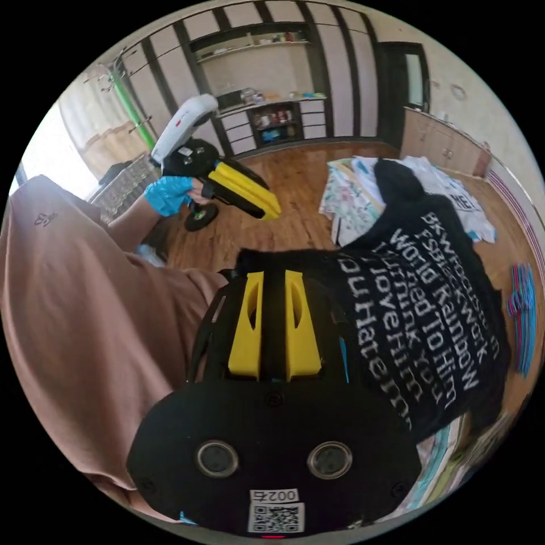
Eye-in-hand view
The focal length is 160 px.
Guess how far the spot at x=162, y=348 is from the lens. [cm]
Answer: Approximately 14.9 cm.
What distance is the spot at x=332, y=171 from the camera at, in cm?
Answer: Maybe 75.3 cm.
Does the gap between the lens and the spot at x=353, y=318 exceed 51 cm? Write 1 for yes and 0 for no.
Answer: 0
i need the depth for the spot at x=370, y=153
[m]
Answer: I'd estimate 2.049 m.
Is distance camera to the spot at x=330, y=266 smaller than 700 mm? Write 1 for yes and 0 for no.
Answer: 1
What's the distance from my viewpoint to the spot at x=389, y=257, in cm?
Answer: Somewhere near 34.6 cm.
